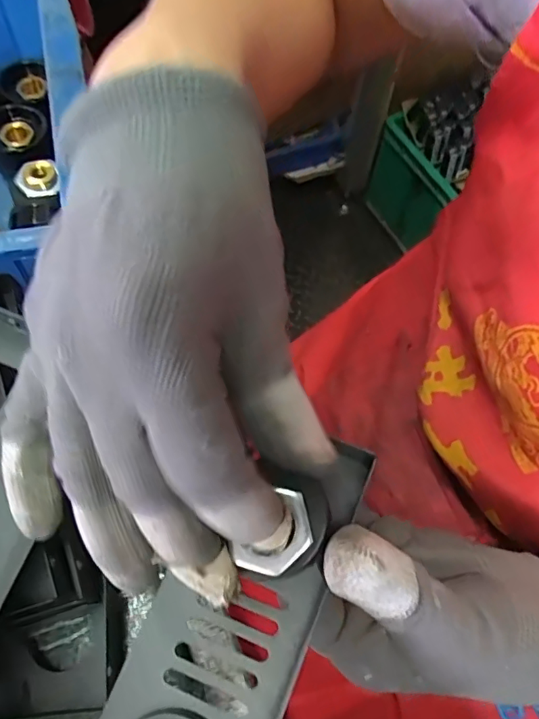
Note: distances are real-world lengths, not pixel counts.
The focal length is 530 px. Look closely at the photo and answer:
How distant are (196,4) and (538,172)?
17.1 centimetres

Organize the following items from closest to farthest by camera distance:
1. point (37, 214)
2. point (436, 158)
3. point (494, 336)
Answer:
point (494, 336) → point (37, 214) → point (436, 158)

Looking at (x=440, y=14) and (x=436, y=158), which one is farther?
(x=436, y=158)

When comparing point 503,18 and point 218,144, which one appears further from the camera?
point 503,18

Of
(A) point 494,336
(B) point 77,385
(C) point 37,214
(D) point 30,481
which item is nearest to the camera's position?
(B) point 77,385

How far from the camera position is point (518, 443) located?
0.253m

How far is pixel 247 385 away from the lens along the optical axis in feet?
0.517

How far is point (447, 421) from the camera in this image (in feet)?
0.937

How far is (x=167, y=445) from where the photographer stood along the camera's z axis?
12.6cm

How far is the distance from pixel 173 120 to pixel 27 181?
0.200 metres

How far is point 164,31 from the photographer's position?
0.269 m

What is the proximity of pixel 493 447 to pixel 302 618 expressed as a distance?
0.147 m

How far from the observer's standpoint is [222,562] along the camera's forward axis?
154 mm

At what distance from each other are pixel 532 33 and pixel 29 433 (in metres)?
0.237

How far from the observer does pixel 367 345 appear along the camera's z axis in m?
0.388

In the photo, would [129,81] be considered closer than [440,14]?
Yes

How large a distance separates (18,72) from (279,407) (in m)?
0.319

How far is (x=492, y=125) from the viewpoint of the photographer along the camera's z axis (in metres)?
0.269

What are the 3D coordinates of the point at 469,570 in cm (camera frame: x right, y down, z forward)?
(7.9, 8.4, 20.0)

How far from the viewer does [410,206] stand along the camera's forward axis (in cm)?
127.4

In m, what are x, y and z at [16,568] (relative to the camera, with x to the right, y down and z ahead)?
(-0.091, 0.075, 0.175)

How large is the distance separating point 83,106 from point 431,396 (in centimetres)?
21.9

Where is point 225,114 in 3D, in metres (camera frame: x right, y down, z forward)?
(-0.012, -0.064, 0.157)
